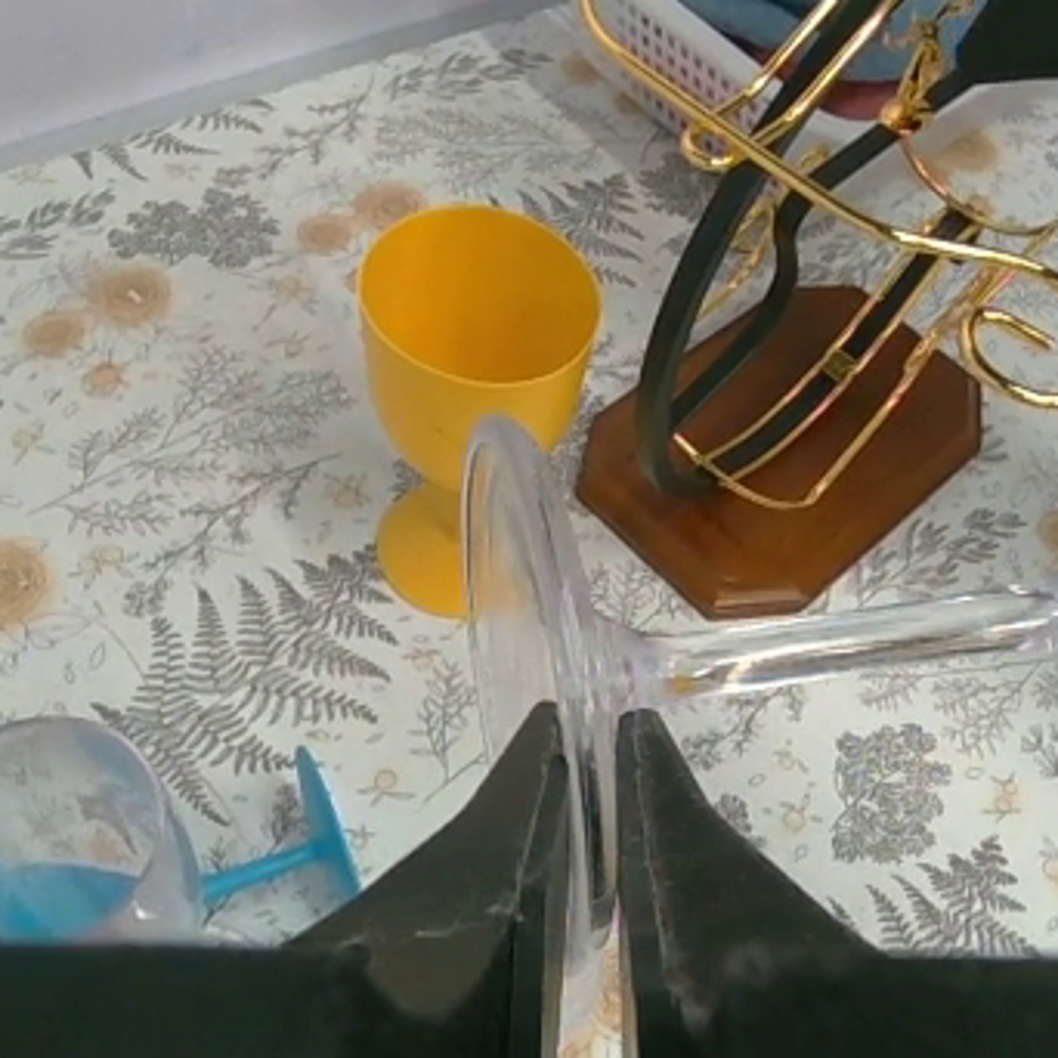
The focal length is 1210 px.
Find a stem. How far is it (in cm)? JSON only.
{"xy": [1013, 623], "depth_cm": 16.3}
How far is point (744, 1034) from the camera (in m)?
0.03
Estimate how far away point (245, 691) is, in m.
0.50
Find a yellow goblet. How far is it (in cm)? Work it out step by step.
Position in the image: (484, 307)
Edges: (378, 412), (573, 412)
Apparent size = 573 − 378 = 195 px
Real size ≈ 6.9 cm
Distance from the camera = focal length × real size ÷ apparent size = 1210 × 6.9 ÷ 195 = 42.8 cm
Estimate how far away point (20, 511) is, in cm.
52.6
